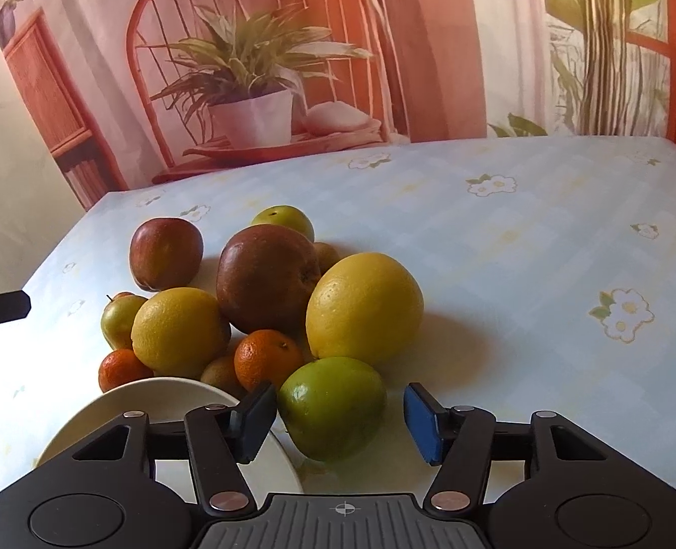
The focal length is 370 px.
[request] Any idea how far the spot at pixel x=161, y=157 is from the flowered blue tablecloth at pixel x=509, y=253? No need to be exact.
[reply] about 24 in
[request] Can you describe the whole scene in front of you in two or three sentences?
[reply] A group of fruits in yellow, green, orange and reddish brown sits on a pale blue cloth with a flower pattern, next to a whitish plate. My dark gripper is at the bottom of the view, with its fingers open around a green fruit. Behind the table is a backdrop showing a potted plant on a reddish chair.
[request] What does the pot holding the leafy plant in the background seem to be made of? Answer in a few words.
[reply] Possibly ceramic or plastic
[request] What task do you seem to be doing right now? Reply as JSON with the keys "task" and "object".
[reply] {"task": "apparently reaching to grasp a fruit", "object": "green round fruit"}
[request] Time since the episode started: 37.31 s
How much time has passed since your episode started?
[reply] 37.31 s have passed since the episode started.
